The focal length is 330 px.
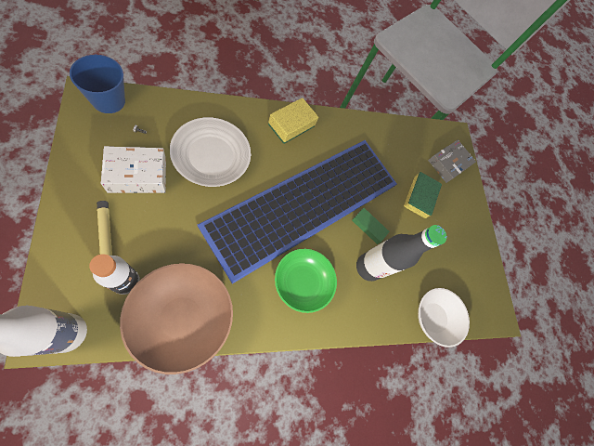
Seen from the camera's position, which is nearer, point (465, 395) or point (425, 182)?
point (425, 182)

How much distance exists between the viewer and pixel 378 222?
719 mm

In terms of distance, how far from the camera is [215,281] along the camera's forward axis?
57.9cm

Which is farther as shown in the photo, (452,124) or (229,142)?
(452,124)

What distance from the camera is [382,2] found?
213.5 cm

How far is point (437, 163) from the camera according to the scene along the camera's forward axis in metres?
0.812

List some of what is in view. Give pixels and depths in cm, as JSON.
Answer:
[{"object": "bottle", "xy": [398, 253], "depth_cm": 55.0}, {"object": "bowl", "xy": [305, 281], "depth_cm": 65.4}, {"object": "marker", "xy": [104, 228], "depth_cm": 58.6}]

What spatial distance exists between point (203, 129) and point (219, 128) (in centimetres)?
3.3

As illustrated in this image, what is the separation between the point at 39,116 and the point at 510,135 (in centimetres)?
243.1

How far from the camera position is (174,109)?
715 millimetres

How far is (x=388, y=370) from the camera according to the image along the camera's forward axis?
1376 mm

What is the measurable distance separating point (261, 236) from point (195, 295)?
16.2 centimetres

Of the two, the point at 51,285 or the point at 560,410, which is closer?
the point at 51,285

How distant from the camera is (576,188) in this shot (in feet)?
6.537

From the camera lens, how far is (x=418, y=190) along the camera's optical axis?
2.504 ft

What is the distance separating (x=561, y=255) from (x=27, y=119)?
2628 millimetres

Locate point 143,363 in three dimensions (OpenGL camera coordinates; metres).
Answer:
(-0.233, -0.214, -0.507)

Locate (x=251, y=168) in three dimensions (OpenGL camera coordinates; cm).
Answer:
(-9.8, 11.6, -71.1)
